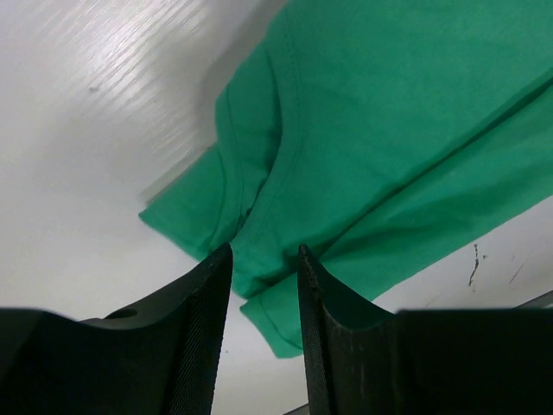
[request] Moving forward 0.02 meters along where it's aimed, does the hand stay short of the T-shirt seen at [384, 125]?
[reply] Yep.
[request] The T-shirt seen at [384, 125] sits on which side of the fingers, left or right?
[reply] Should be right.
